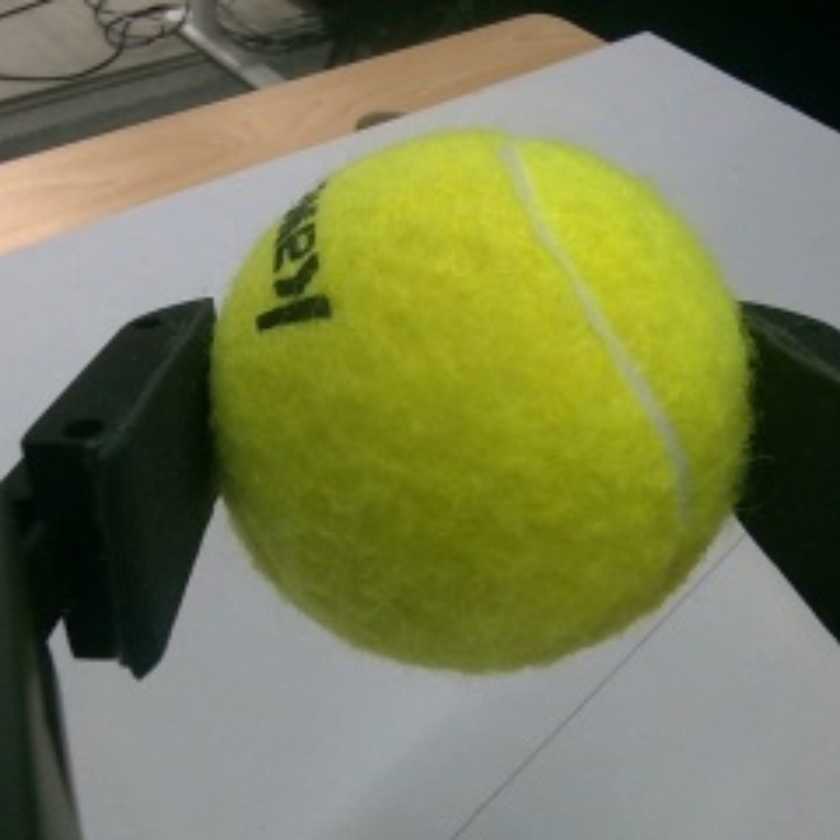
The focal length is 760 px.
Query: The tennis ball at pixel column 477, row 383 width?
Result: 6.4 cm
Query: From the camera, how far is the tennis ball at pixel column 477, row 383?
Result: 7.7 cm
